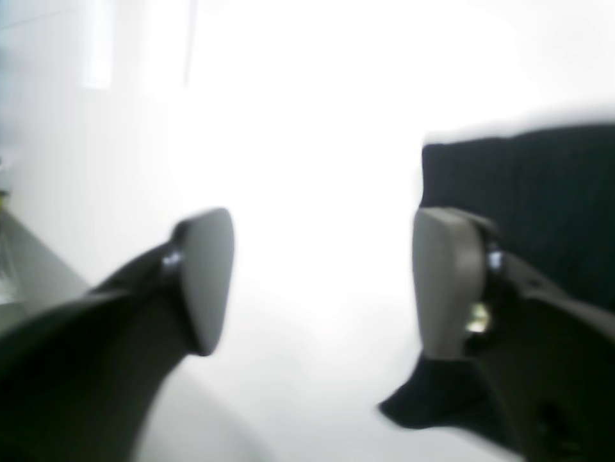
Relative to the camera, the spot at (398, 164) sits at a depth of 24.3 cm.
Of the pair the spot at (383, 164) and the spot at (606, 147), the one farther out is the spot at (383, 164).
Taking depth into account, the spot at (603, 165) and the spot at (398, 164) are 11.6 cm apart.
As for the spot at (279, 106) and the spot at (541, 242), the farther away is the spot at (279, 106).
